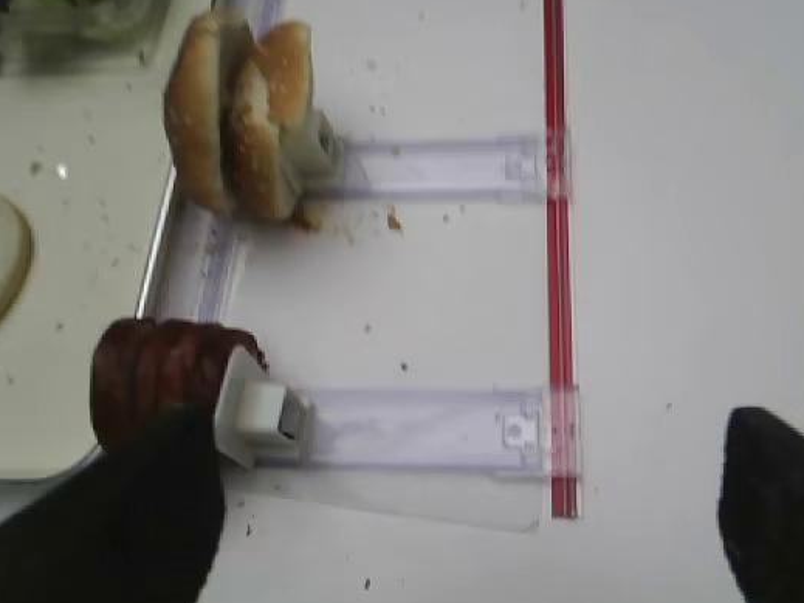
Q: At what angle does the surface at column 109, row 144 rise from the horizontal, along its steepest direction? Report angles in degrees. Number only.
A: 1
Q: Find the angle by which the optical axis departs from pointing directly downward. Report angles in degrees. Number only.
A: 25
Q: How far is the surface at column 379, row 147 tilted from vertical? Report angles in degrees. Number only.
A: 90
